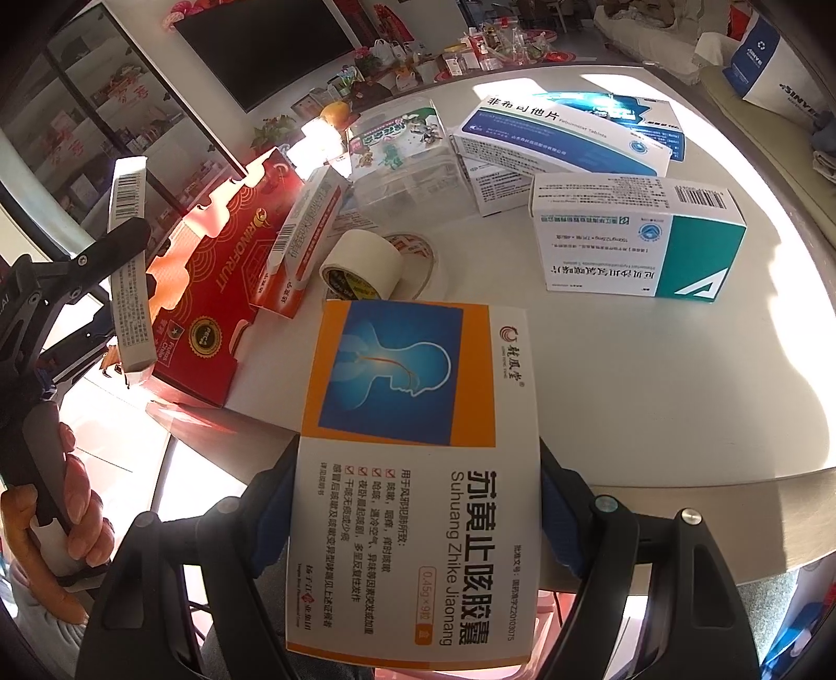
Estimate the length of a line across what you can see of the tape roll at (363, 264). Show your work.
True span ≈ 4.7 cm
Edge pixels: (331, 250), (394, 290)
Span in the image = √((394 - 331)² + (290 - 250)²) = 75 px
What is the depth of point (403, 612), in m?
0.072
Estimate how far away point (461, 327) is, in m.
0.118
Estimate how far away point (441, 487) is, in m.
0.091
